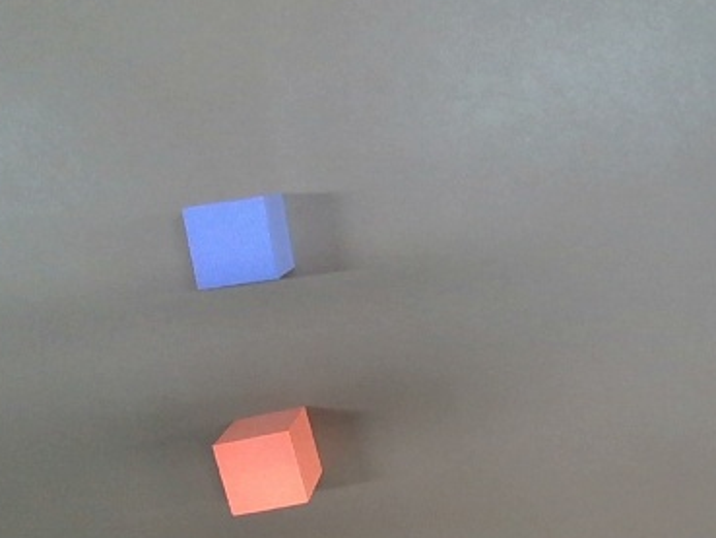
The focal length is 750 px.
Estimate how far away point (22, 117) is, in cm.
58.5
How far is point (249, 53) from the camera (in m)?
0.57
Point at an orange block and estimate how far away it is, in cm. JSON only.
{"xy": [266, 455], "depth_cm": 57.4}
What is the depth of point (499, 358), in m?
0.61
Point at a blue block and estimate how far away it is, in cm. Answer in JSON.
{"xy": [235, 237], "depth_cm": 53.6}
